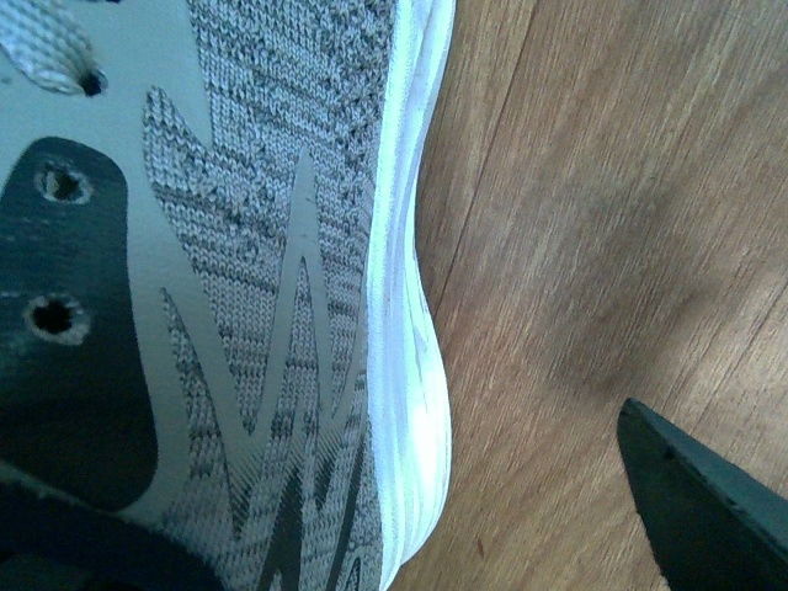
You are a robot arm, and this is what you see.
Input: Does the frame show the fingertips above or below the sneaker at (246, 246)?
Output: below
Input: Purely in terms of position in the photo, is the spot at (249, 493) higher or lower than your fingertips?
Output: lower
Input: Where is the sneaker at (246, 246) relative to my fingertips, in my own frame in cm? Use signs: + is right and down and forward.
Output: [-2.7, -4.4, -1.6]
